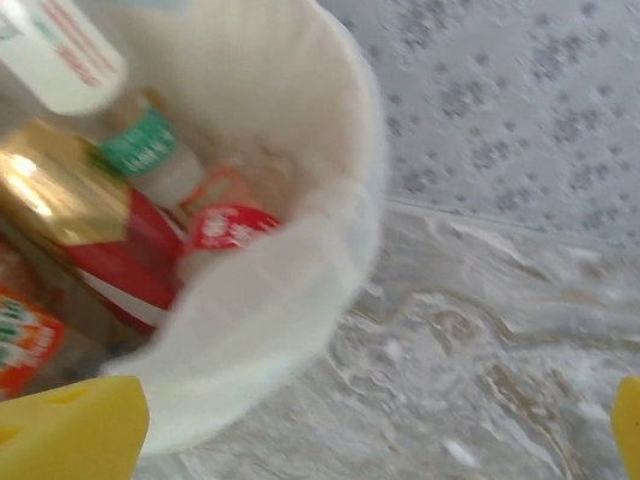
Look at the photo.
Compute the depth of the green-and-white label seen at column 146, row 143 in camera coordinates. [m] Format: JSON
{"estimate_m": 0.270}
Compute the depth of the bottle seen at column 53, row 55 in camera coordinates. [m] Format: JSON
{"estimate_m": 0.216}
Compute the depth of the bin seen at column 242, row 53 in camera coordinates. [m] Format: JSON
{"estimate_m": 0.295}
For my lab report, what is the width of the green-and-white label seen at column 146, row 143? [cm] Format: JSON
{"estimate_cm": 2.6}
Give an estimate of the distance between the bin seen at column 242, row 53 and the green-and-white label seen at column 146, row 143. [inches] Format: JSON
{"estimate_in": 3.2}
